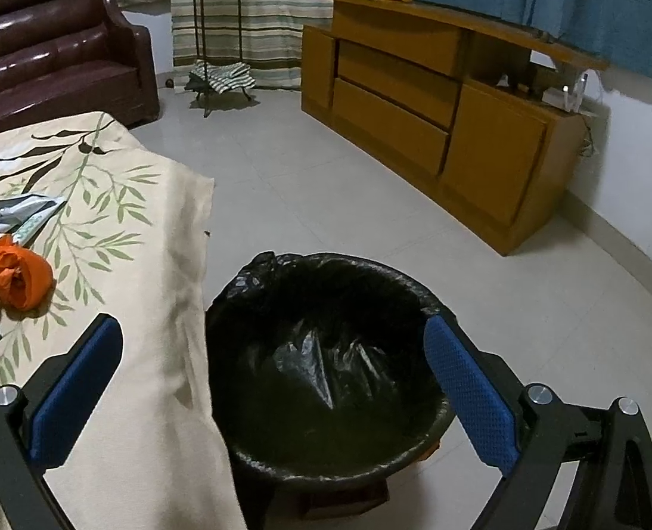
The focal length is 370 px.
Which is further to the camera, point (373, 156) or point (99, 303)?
point (373, 156)

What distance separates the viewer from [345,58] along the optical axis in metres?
1.411

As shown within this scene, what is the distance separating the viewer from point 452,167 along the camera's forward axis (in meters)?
1.195

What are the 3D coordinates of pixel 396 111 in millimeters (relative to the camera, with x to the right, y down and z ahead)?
(285, -577, 1307)

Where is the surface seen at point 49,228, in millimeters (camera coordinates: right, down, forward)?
(-218, -23, 231)

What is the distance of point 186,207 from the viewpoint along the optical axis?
11.54 inches

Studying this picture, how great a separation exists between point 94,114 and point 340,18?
1232 mm

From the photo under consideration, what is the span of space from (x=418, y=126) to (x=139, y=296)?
1.254m

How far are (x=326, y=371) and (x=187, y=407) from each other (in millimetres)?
239

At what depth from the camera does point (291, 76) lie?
2.063 m

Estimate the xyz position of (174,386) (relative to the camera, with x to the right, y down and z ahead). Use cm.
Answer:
(-7.8, 6.7, 17.7)

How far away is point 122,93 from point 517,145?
1.753 m

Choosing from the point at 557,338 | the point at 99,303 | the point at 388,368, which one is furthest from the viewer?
the point at 557,338

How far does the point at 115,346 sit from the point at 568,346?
114.6 centimetres

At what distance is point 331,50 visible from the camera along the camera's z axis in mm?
1455

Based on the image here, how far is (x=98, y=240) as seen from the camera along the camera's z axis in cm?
22.5

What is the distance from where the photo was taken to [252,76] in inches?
78.41

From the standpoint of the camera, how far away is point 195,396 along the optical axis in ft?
0.649

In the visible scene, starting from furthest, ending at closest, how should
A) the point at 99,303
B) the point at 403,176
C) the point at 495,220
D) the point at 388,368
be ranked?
1. the point at 403,176
2. the point at 495,220
3. the point at 388,368
4. the point at 99,303

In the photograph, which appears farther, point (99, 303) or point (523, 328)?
point (523, 328)

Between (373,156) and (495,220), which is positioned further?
(373,156)

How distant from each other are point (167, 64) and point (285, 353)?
2.399 m

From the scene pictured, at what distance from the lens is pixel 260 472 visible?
0.790 ft
